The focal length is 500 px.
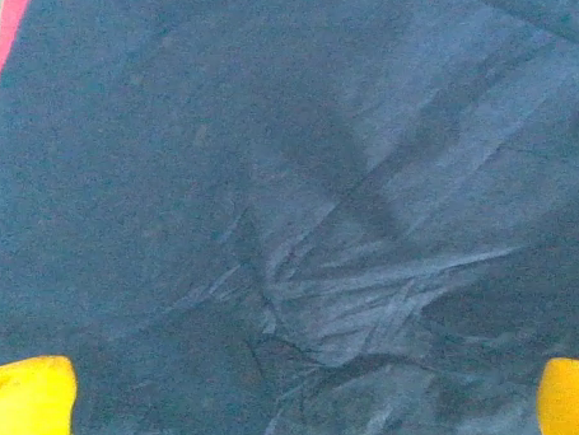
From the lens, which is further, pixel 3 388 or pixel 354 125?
pixel 354 125

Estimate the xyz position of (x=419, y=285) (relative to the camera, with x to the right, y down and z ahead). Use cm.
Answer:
(2.7, 1.4, 10.1)

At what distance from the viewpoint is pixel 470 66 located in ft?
0.327

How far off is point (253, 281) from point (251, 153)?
0.090 feet

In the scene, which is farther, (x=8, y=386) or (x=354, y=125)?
(x=354, y=125)

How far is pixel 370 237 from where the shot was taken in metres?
0.103

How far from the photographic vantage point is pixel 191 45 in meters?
0.110

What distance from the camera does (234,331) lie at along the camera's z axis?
108 mm

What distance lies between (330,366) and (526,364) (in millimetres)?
39

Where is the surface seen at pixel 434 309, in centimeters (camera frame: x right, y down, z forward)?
(2.9, 1.9, 10.1)

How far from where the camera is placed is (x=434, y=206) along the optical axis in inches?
3.98

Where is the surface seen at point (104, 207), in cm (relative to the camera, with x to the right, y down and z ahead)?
(-4.1, -0.2, 11.2)

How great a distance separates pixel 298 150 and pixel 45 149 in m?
0.060

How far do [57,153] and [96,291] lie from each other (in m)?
0.033

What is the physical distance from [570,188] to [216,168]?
73 millimetres

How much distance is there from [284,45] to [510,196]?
0.057 m

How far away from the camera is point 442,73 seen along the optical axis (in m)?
0.101

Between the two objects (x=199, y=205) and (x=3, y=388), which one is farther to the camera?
(x=199, y=205)

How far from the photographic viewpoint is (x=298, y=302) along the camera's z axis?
10.6 cm

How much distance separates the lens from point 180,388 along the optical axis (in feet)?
0.358

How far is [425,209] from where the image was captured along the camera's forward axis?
0.101 meters
